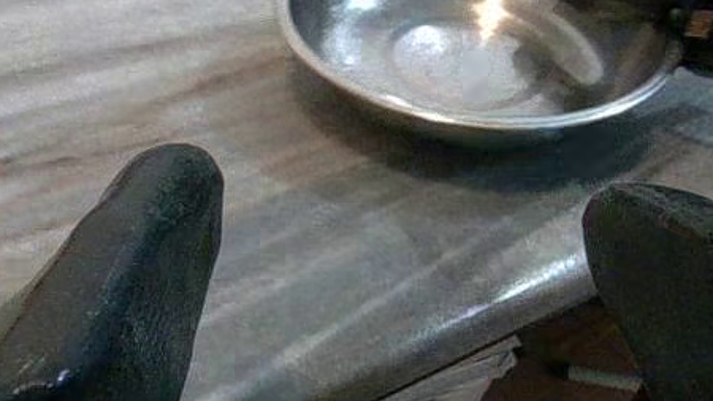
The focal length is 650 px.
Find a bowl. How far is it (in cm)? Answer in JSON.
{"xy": [427, 18], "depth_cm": 31.0}
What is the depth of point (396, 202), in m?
0.211
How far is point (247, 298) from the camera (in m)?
0.171
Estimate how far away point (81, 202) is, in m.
0.196
